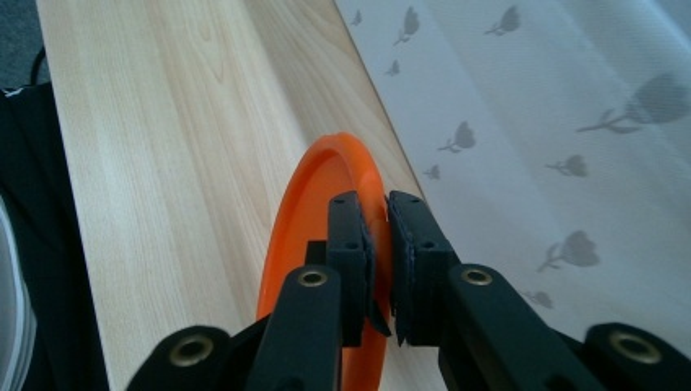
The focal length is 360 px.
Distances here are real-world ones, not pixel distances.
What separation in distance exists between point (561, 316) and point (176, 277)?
0.797 ft

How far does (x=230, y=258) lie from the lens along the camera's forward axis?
0.837 ft

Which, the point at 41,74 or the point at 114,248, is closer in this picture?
the point at 114,248

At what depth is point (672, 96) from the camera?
13.0cm

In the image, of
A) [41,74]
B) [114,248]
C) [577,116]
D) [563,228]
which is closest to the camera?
[577,116]

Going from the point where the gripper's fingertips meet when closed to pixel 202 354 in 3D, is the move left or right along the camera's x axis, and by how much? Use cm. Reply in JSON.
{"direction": "left", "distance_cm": 3.2}

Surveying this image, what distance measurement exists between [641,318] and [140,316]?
0.913ft

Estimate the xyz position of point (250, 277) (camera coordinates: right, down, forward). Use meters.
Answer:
(-0.068, 0.059, 0.253)

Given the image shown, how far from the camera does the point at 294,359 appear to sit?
5.3 centimetres

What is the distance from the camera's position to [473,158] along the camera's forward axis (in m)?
0.234

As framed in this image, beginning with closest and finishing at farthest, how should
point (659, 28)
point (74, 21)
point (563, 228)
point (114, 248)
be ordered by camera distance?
1. point (659, 28)
2. point (563, 228)
3. point (114, 248)
4. point (74, 21)

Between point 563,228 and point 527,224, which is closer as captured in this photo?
point 563,228

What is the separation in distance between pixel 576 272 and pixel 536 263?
0.078 ft

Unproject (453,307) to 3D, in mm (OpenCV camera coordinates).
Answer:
(21, 22, 69)

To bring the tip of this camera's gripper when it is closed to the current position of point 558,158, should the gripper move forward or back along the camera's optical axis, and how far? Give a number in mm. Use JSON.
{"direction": "forward", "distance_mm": 64}

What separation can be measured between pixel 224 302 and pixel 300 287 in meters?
0.196

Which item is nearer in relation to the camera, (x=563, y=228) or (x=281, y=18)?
(x=563, y=228)

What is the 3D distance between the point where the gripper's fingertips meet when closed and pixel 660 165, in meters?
0.118

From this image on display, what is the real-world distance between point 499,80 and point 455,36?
4.5cm

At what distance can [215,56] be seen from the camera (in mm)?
320

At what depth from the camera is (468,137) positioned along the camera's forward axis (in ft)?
0.765

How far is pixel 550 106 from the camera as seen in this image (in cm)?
17.2

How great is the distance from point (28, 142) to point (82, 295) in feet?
0.487

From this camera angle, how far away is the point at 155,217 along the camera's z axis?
0.256 meters

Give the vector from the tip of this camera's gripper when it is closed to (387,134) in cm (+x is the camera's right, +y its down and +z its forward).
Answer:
(3.0, -6.2, 21.2)

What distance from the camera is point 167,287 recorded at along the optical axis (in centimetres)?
23.9

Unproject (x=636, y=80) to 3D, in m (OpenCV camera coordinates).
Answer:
(0.114, -0.045, 0.138)
